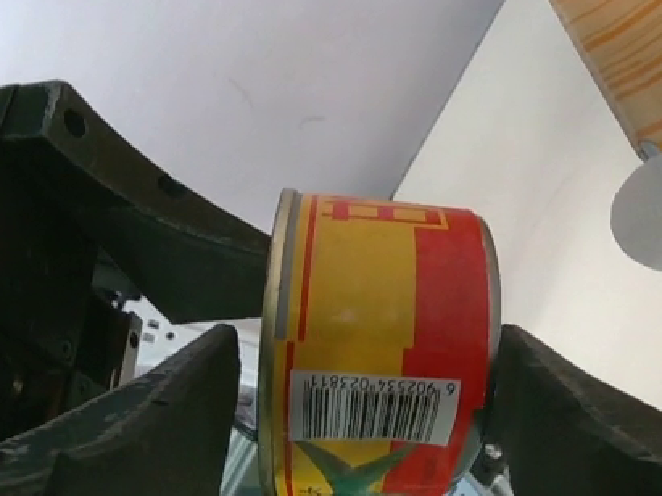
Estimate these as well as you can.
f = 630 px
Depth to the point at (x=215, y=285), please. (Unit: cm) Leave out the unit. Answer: 20.6
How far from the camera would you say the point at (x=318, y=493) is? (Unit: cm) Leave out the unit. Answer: 13.8
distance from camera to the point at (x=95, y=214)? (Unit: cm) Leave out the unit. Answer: 17.9
